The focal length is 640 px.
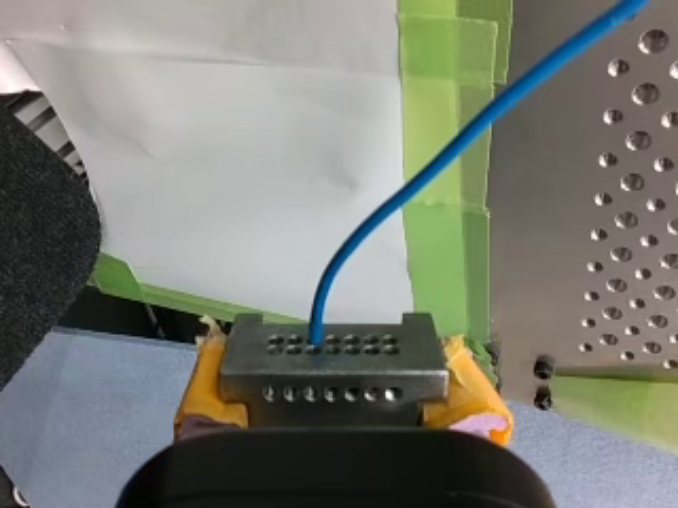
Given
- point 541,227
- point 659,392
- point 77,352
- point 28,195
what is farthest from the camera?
point 77,352

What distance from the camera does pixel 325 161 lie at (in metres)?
0.33

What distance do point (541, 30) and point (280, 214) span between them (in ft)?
0.60

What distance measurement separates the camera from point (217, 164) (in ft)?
1.22

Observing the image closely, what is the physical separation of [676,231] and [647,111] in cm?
6.1

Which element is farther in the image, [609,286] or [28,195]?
[28,195]

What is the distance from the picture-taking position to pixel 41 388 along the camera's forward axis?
56.0 cm

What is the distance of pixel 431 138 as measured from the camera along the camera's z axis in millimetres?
289

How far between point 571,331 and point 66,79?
33.3 cm

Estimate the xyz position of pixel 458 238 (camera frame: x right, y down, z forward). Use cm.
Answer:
(6.1, -0.8, 32.5)

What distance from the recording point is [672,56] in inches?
8.87

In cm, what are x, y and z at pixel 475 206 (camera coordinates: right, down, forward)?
(6.5, -2.3, 30.6)

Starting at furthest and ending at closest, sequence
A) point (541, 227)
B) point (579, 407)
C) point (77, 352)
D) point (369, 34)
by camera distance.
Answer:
point (77, 352) > point (579, 407) > point (541, 227) > point (369, 34)

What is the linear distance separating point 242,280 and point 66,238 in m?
0.13

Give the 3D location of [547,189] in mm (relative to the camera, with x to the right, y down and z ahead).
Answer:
(91, -28, 283)

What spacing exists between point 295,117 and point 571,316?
0.568 ft

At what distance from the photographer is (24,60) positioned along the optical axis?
40.4 cm

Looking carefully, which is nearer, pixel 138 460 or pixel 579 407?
pixel 579 407

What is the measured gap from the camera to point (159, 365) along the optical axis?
1.606 feet

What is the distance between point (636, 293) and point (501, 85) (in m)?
0.12

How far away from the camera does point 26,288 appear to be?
16.76 inches

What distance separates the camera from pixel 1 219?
0.42 metres

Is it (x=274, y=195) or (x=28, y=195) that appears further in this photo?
(x=28, y=195)
